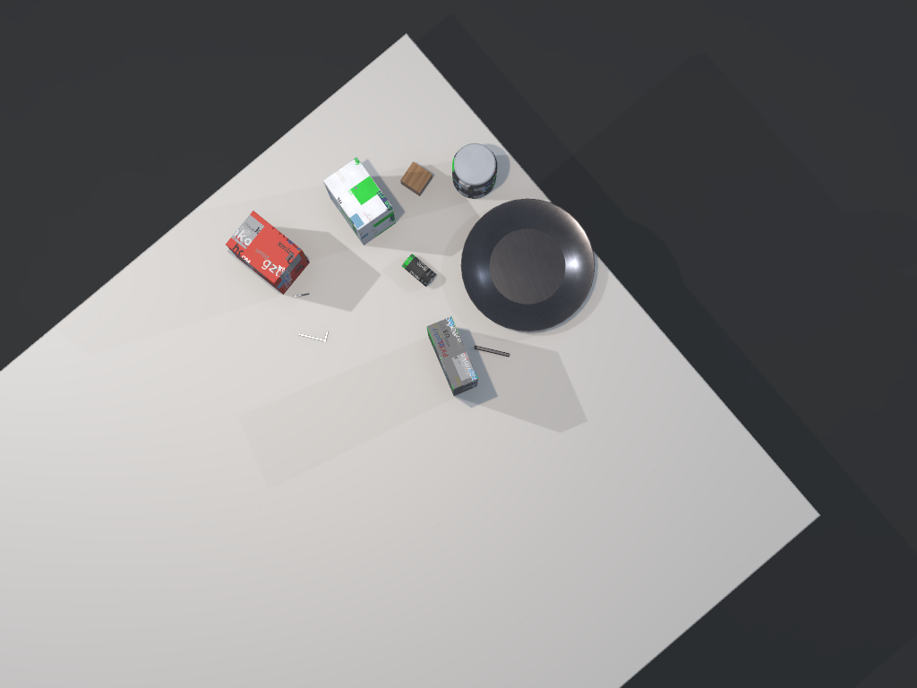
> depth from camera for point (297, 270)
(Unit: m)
3.06 m.
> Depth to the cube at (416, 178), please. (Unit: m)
3.08 m.
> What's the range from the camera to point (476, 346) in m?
3.09 m.
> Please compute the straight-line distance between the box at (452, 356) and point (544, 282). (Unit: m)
0.26 m.
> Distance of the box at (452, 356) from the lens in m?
2.91 m.
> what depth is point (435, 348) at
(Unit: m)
2.94 m.
